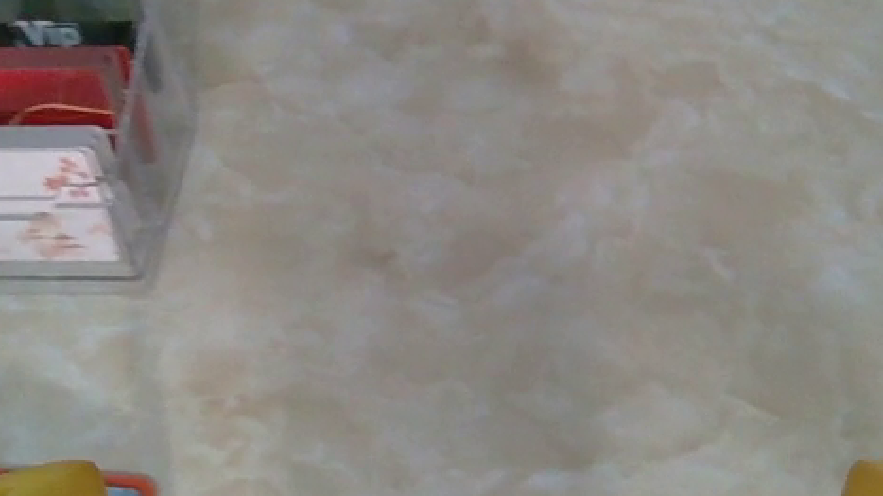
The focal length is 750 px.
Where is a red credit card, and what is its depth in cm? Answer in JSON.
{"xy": [48, 86], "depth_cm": 30.5}
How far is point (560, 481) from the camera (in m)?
0.28
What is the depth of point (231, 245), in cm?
33.5
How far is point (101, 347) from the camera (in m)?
0.31
